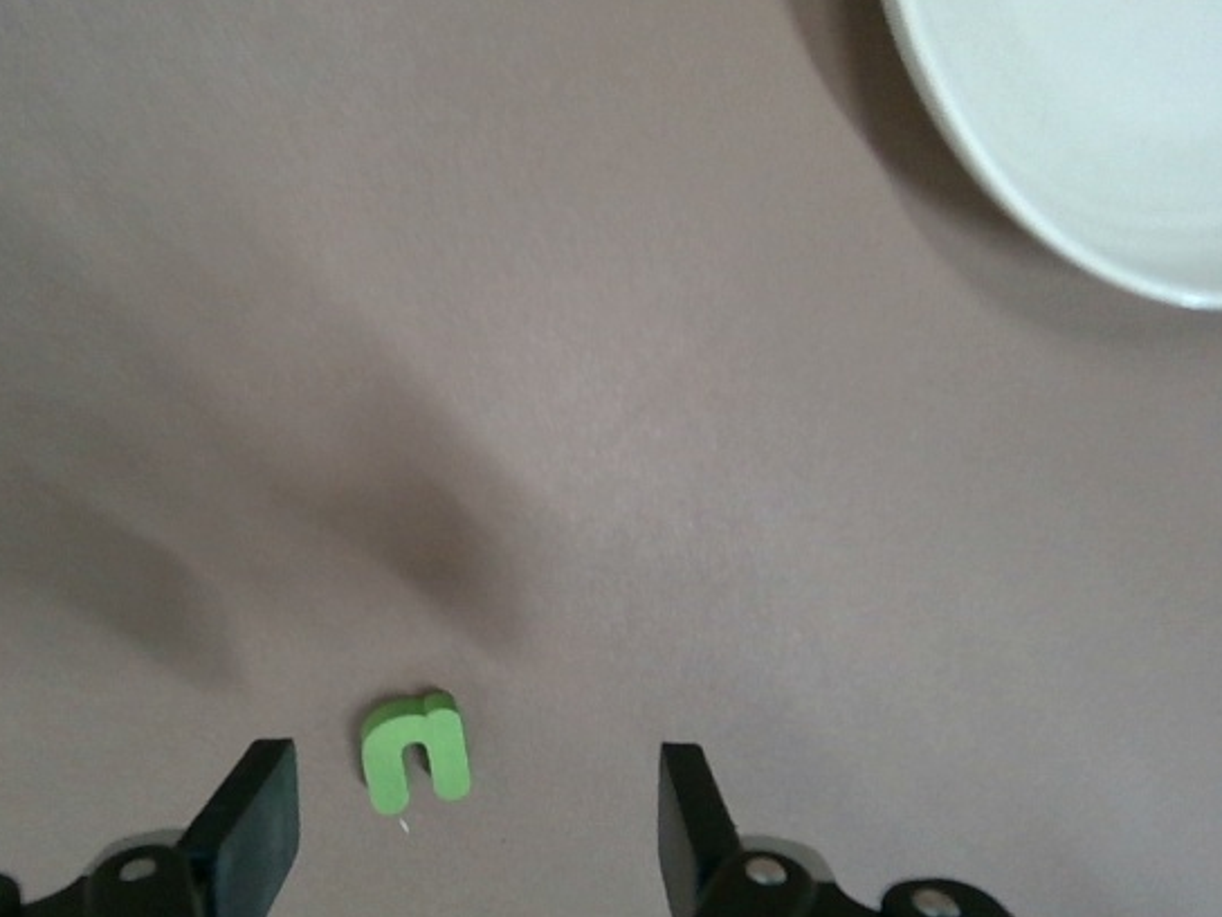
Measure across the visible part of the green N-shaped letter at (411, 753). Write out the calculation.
Physical span ≈ 2.4 cm
Endpoints: (362, 762), (466, 744)
Span in the image = √((466 - 362)² + (762 - 744)²) = 106 px
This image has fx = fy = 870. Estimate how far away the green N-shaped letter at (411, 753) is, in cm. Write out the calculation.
Distance = focal length × physical span / span in the image = 870 × 2.4 / 106 = 19.7 cm
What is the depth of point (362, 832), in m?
0.206
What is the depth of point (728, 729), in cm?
22.1
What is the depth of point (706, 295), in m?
0.190
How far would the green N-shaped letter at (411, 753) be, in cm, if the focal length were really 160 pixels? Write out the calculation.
Distance = focal length × physical span / span in the image = 160 × 2.4 / 106 = 3.6 cm
